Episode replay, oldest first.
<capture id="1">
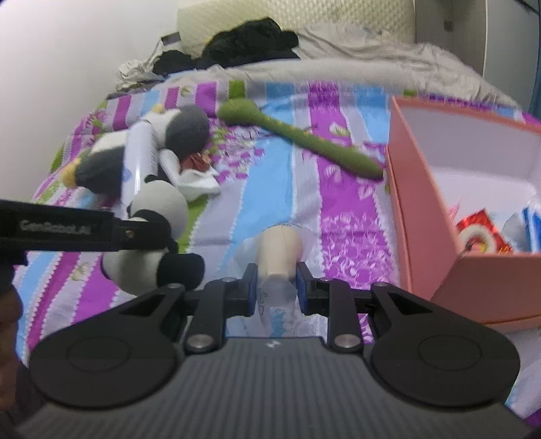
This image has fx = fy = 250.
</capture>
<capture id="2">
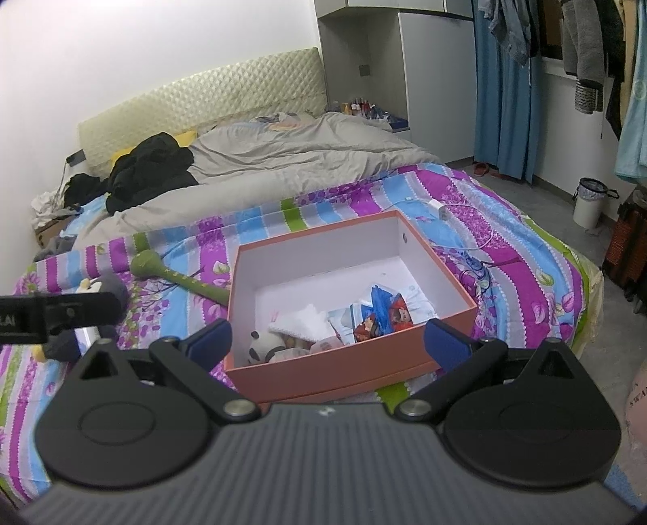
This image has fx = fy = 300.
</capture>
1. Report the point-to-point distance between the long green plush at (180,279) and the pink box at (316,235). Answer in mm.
362
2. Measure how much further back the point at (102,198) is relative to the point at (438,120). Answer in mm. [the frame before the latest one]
121
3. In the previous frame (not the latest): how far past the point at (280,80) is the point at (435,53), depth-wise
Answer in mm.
231
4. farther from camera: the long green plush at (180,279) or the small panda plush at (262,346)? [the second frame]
long green plush
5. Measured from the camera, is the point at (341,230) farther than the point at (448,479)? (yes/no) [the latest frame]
yes
